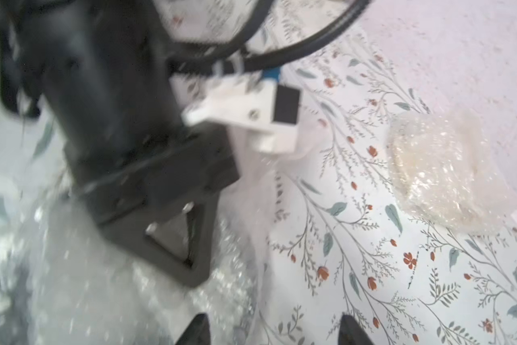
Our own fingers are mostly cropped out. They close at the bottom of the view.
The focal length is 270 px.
Please say distance from gripper finger tip until the black plate at (10,302). Use cm. Use a full sentence.
Answer:
Measured from the fingertips, the black plate at (10,302) is 17.1 cm away.
